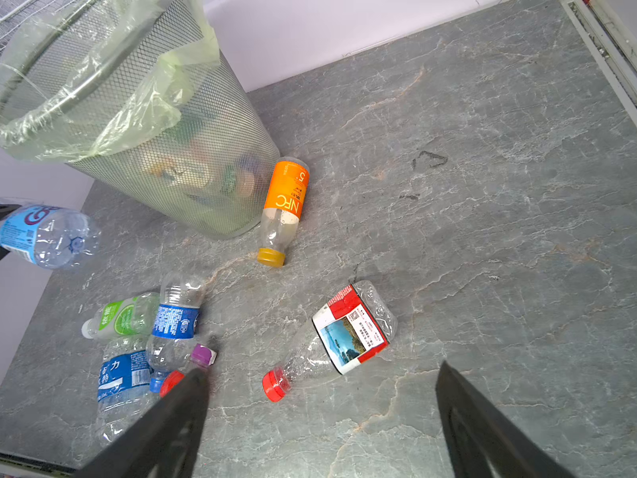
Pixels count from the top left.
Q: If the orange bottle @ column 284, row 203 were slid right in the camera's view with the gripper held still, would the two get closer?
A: yes
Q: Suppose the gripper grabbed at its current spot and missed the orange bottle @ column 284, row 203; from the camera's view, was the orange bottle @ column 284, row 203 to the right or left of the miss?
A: left
